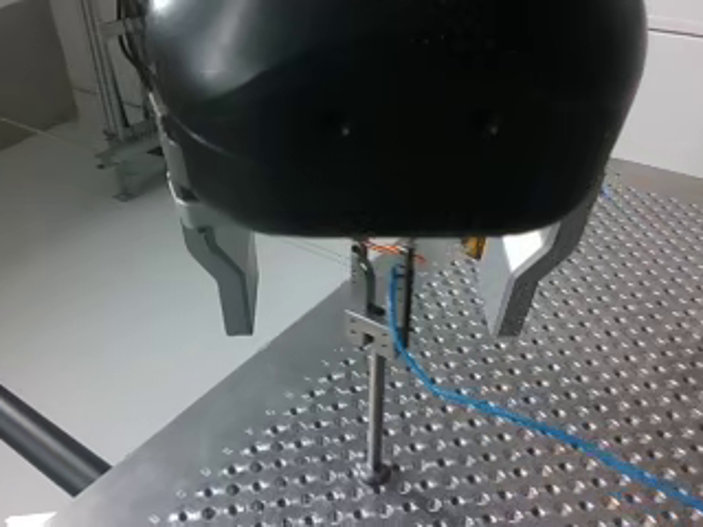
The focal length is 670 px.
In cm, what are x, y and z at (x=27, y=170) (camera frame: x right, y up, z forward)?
(-117.6, 33.9, 238.9)

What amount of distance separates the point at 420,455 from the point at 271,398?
10.9 cm

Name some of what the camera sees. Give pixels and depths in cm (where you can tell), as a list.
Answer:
- clip (381,297)
- post (376,407): 37.2 cm

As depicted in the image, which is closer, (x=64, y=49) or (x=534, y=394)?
(x=534, y=394)

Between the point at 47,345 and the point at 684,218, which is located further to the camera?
the point at 47,345

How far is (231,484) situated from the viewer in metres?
0.397

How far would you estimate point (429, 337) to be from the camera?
510 mm

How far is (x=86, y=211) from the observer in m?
2.122

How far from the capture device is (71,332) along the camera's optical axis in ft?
5.356

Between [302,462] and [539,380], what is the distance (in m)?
0.177

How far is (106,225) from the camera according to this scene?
80.68 inches

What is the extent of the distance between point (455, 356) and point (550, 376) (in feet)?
0.217

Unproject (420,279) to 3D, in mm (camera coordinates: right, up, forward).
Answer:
(59, -14, 573)

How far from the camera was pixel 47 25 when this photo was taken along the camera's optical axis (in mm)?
2533

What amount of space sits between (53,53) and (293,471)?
8.660 feet

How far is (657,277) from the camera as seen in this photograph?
57.5cm

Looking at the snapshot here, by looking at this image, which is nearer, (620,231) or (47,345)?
(620,231)

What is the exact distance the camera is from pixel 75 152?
8.183ft
